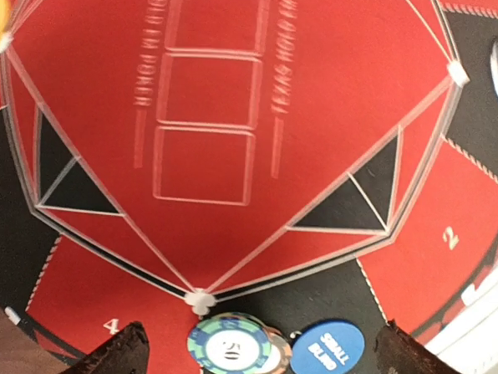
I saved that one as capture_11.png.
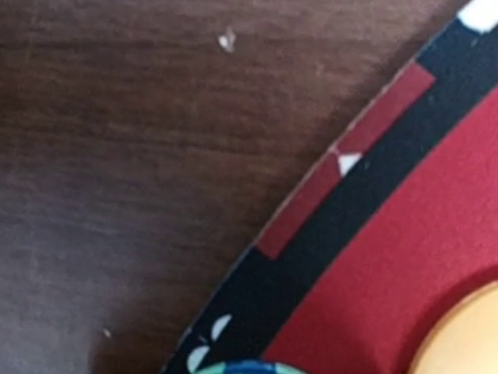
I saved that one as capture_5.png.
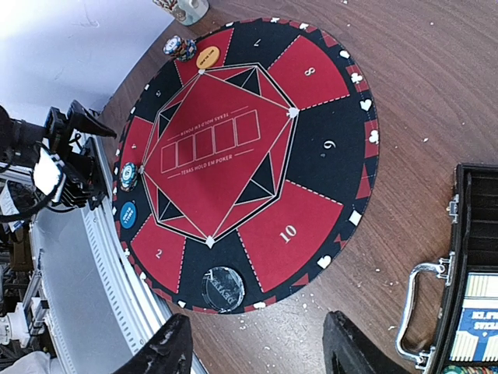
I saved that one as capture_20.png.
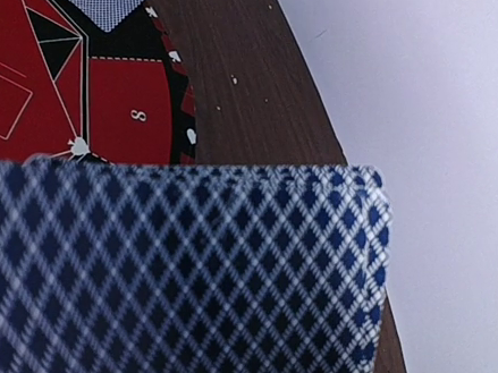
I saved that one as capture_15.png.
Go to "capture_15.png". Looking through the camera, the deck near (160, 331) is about 0.05 m away.
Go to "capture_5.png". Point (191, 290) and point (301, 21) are 0.05 m apart.
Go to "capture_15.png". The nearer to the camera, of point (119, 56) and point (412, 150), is point (119, 56).
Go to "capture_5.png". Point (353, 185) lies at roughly 0.10 m from the camera.
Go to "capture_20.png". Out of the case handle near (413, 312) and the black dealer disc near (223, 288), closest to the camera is the case handle.
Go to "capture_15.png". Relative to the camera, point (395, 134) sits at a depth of 0.49 m.
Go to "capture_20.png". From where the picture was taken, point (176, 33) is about 0.51 m away.
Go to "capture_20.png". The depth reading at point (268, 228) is 0.31 m.
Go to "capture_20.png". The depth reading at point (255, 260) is 0.31 m.
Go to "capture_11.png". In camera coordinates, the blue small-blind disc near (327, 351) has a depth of 0.15 m.
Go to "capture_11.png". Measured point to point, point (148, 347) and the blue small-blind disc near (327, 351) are 0.11 m apart.
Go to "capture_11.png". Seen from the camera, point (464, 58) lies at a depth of 0.13 m.
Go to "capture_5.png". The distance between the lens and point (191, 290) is 0.10 m.
